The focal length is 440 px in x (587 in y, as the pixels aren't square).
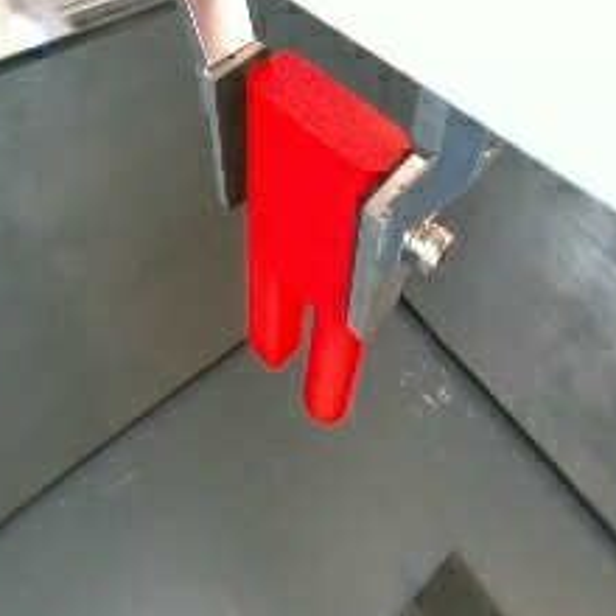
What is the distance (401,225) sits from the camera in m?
0.106

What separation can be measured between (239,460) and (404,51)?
299 mm

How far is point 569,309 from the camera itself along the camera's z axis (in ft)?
1.190

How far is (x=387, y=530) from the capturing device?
0.327 metres

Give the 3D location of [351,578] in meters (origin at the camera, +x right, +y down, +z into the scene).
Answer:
(0.031, 0.145, 0.308)

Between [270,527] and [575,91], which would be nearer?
[575,91]

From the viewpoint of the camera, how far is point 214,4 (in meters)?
0.118

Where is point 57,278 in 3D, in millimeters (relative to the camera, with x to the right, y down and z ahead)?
(-181, -16, 303)

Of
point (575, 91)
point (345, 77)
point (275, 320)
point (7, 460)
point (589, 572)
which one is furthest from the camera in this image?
point (345, 77)

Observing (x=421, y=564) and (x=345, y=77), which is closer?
(x=421, y=564)

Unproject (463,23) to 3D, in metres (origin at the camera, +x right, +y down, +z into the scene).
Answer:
(0.024, -0.033, 0.070)

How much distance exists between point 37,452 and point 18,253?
0.108 metres

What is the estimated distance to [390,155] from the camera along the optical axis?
4.47 inches

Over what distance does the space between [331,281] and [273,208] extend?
0.026 meters

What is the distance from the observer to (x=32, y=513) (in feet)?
0.993

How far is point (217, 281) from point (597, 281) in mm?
306

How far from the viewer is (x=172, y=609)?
28.5 cm

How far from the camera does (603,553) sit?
337 millimetres

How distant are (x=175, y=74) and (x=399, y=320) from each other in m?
0.256

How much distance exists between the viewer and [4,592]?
0.908ft

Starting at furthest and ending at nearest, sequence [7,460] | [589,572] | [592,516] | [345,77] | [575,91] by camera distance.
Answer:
1. [345,77]
2. [592,516]
3. [589,572]
4. [7,460]
5. [575,91]

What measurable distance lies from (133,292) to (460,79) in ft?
1.003

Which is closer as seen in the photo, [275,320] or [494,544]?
[275,320]
